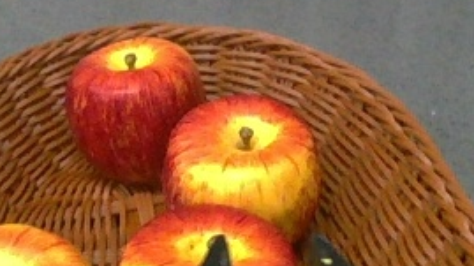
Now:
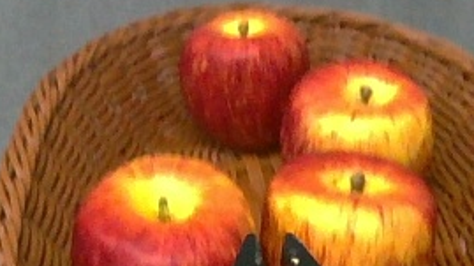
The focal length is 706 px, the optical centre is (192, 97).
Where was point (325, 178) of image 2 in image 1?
[180, 244]
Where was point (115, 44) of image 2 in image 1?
[2, 77]
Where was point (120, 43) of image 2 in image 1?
[8, 74]
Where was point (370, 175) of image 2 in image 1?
[231, 237]
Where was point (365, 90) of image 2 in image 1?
[246, 132]
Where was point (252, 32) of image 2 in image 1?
[140, 64]
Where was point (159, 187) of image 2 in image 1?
out of view
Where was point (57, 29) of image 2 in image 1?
out of view
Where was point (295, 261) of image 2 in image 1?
on the gripper
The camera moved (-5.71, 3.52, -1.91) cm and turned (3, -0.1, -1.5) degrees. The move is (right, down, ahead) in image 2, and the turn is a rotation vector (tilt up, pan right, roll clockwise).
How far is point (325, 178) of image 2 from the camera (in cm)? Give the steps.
In image 1: (180, 244)
Lens distortion: small
Without the rotation = (180, 244) rotated by (-3, 0.1, 1.5) degrees = (177, 283)
Disparity in x = 177 - 325 = -148 px
Pixels from centre = 177 - 192 = -15 px
Depth = (focal length * move right - pixels from centre * move ahead) / disparity = (706 * (-5.71) - (-15) * (-1.91)) / (-148) = (-4031.26 - 28.65) / (-148) = -4059.91 / (-148) = 27.4 cm
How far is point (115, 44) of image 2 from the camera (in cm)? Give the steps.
In image 1: (2, 77)
Lens distortion: small
Without the rotation = (2, 77) rotated by (-3, 0.1, 1.5) degrees = (3, 109)
Disparity in x = 3 - 115 = -112 px
Pixels from centre = 3 - 192 = -189 px
Depth = (focal length * move right - pixels from centre * move ahead) / disparity = (706 * (-5.71) - (-189) * (-1.91)) / (-112) = (-4031.26 - 360.99) / (-112) = -4392.25 / (-112) = 39.2 cm
